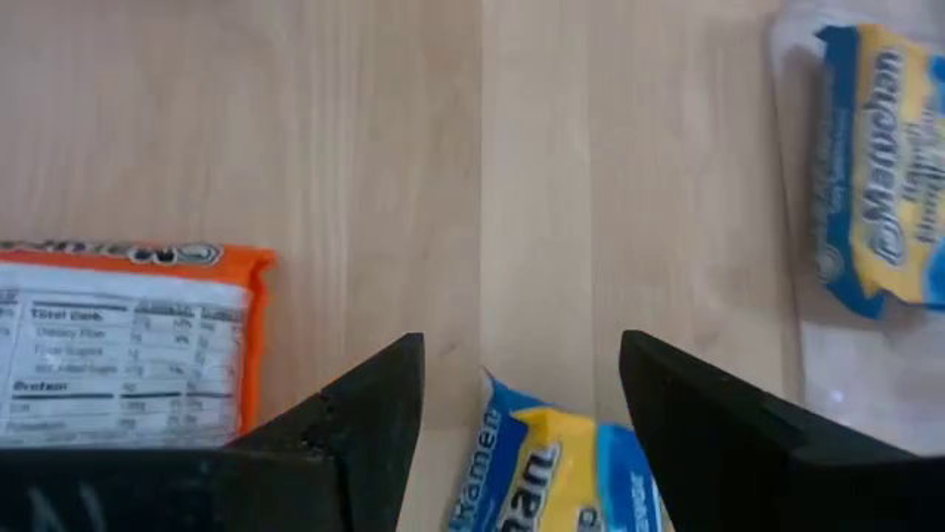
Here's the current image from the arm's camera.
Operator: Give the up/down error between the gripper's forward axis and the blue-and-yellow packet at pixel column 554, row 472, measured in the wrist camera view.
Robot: down 2 inches
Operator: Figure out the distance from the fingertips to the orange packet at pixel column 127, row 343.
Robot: around 4 inches
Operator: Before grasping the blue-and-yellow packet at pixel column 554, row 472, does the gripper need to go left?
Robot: no
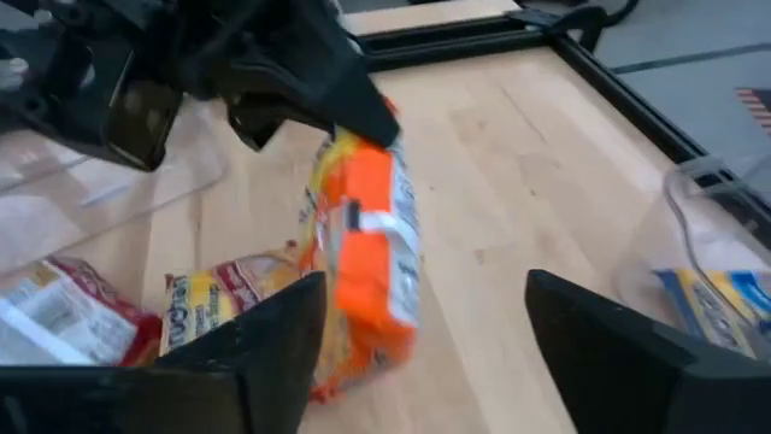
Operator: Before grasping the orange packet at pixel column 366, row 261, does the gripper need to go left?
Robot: yes
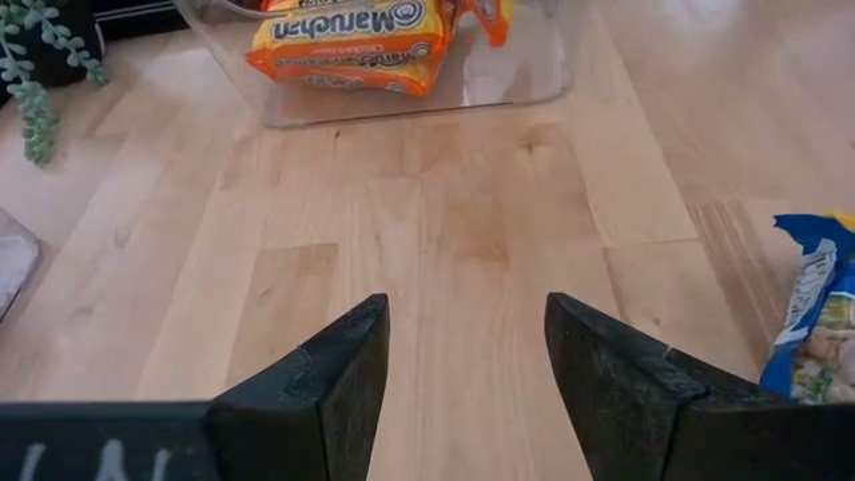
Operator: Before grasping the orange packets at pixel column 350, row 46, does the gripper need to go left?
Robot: yes
